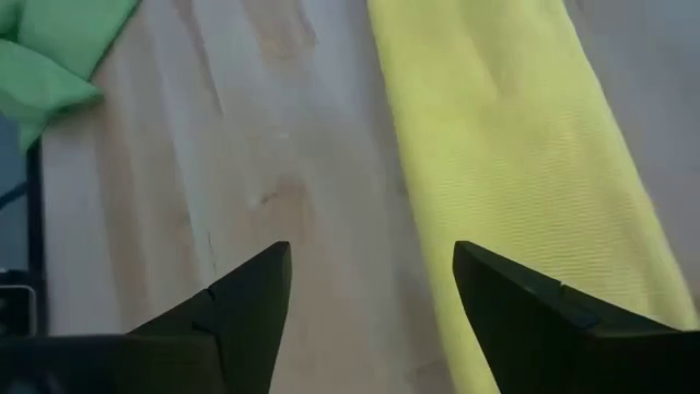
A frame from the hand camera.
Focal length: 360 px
planar end effector move to the green towel at (59, 33):
28.0 cm to the left, 8.0 cm up
Euclidean distance to the yellow towel at (526, 187) from fingertips:
10.2 cm
